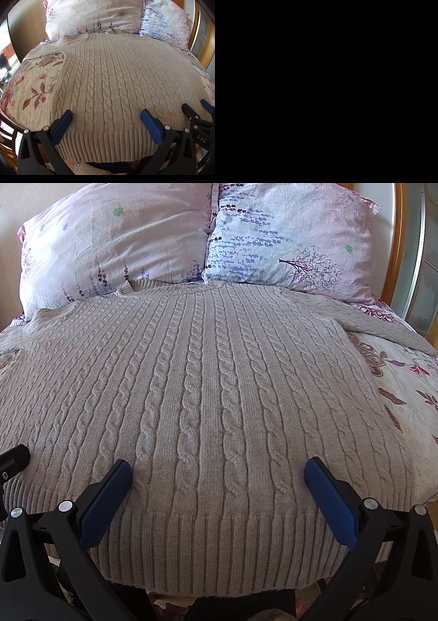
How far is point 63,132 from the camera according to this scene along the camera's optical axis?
7.5 cm

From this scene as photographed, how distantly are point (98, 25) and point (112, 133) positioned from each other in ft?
1.353

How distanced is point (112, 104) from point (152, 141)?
0.265ft

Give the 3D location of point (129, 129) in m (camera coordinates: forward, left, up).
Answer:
(0.096, -0.030, -0.054)

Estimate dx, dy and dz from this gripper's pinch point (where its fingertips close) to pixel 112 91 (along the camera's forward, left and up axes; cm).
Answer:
(0.1, -1.0, 2.9)

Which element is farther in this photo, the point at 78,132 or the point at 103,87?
the point at 103,87

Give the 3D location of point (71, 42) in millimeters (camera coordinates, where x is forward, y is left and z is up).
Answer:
(266, 139, 175)

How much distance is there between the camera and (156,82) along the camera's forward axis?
14.4 centimetres

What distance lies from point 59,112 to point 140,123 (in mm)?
121

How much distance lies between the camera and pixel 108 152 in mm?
79

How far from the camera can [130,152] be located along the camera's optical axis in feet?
0.253

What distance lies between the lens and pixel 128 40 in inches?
10.83

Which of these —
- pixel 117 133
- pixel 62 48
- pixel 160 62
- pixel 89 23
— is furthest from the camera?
pixel 89 23

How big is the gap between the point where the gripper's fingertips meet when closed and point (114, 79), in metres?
0.055

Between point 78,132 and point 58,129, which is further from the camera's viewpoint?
point 78,132

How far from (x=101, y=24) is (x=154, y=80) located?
34.5 cm

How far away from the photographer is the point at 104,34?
323mm

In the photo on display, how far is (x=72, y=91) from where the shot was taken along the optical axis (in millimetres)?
133

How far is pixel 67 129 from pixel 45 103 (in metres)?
0.073

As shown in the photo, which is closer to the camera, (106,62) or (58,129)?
(58,129)

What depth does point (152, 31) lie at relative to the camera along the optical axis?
0.314m

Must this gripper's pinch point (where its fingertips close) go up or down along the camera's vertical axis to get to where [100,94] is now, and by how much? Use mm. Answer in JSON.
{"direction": "up", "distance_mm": 24}

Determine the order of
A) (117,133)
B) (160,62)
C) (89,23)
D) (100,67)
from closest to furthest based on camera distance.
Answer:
(117,133)
(100,67)
(160,62)
(89,23)

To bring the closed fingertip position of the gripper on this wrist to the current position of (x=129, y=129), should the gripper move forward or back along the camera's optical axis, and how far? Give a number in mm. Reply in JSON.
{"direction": "back", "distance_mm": 35}

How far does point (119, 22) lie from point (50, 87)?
394 millimetres

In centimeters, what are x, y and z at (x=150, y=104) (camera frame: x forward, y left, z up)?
(11.5, -6.9, -2.7)

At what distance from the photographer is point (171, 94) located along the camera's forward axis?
0.414 feet
